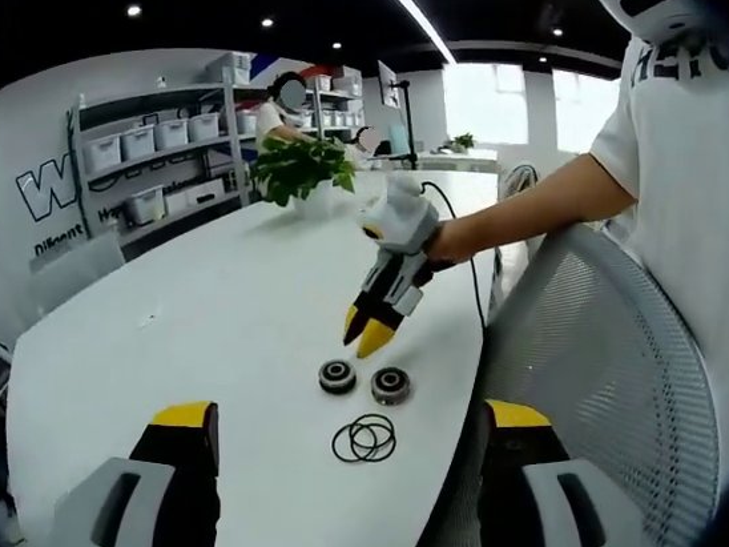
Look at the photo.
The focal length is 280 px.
how far away is the leafy plant at (x=301, y=168) from the camera in this shot
Answer:
approx. 85.2 cm
Quick one: depth of the surface at (x=401, y=438)?
Answer:
approx. 23.9 cm
If you measured straight from the leafy plant at (x=301, y=168) to the surface at (x=236, y=417) with a ruler, what would you get?
Answer:
approx. 77.4 cm
Range to the surface at (x=241, y=499)?
Answer:
approx. 17.7 cm
Compute the depth of the surface at (x=236, y=417) in camera coordinates.
Answer:
approx. 26.7 cm
Which one's nearer, the surface at (x=522, y=96) or the surface at (x=309, y=127)?
Answer:
the surface at (x=309, y=127)
How far away from the viewer does the surface at (x=487, y=362) sit?
Answer:
approx. 32.2 cm
